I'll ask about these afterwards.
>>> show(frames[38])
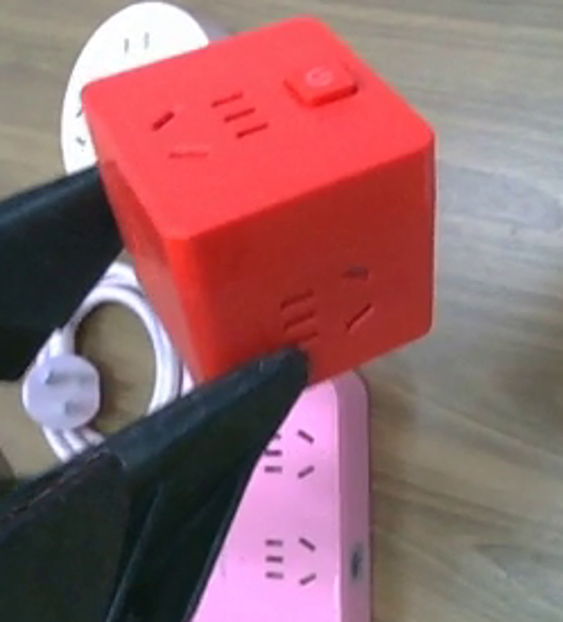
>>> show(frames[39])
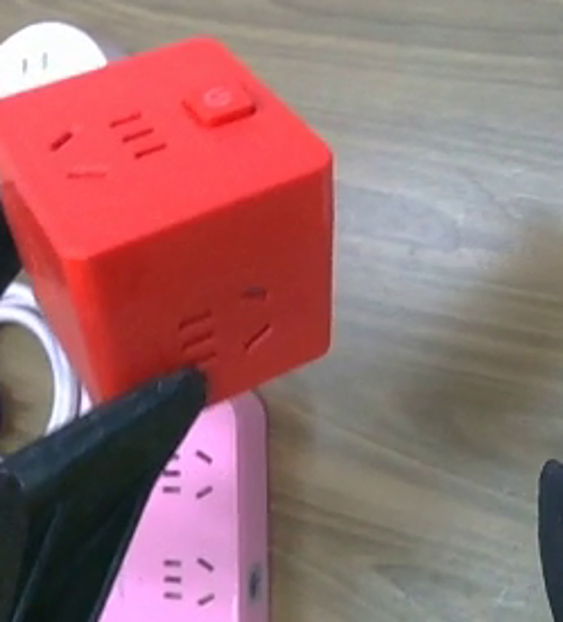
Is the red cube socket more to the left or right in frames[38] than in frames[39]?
right

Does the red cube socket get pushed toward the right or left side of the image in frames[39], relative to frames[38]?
left

